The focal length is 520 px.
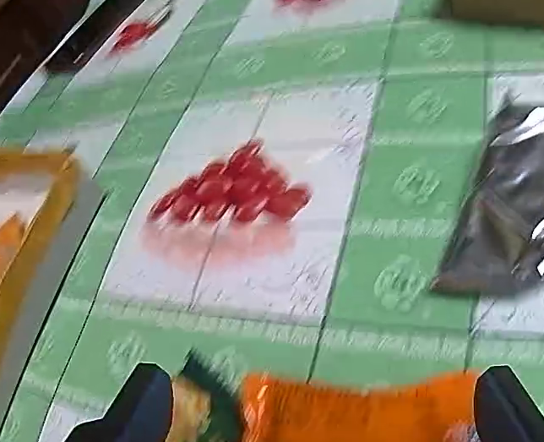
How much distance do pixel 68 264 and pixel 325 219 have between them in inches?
6.36

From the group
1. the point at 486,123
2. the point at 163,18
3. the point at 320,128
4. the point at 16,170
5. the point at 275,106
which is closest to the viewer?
the point at 486,123

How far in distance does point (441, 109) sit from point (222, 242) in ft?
0.416

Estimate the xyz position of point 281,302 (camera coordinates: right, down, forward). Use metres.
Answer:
(0.004, 0.035, 0.218)

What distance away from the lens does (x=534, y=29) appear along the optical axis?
0.824ft

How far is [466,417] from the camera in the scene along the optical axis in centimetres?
15.4

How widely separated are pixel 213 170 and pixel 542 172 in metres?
0.177

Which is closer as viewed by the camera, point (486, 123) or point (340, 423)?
point (340, 423)

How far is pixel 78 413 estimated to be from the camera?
0.230 meters

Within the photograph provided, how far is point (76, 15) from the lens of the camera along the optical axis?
55.85 inches

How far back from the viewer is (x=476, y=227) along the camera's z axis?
0.180m

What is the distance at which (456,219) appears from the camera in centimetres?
20.5

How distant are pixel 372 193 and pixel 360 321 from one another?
0.063m

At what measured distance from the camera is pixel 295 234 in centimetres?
23.7

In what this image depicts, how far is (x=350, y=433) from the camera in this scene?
0.546 ft

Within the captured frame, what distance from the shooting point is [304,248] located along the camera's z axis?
23.0 centimetres

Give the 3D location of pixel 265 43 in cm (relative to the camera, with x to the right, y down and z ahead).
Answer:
(-0.6, -12.5, 35.4)

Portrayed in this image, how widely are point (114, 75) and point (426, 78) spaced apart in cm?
29.0

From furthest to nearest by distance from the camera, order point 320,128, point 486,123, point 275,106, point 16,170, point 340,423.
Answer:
point 16,170, point 275,106, point 320,128, point 486,123, point 340,423

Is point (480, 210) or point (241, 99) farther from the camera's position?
point (241, 99)

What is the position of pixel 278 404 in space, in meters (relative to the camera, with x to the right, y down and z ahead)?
(0.002, 0.067, 0.183)

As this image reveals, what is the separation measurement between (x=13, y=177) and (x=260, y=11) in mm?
230
